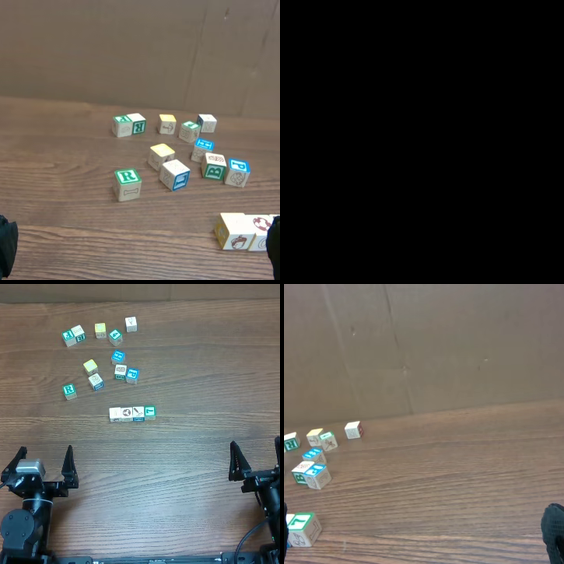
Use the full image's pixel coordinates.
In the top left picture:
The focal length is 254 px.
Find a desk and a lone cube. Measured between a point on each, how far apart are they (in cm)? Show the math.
Desk: at (0, 171), depth ~ 36.3 cm
Lone cube: at (127, 183), depth ~ 32.4 cm
Gap across the image ~ 18.5 cm
Depth gap = 36.3 - 32.4 = 3.9 cm
Straight-line distance = sqrt(gap across the image**2 + depth gap**2) = sqrt(18.5**2 + 3.9**2) = 18.9 cm
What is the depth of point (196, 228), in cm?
31.0
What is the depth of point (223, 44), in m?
0.551
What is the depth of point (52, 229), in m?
0.287
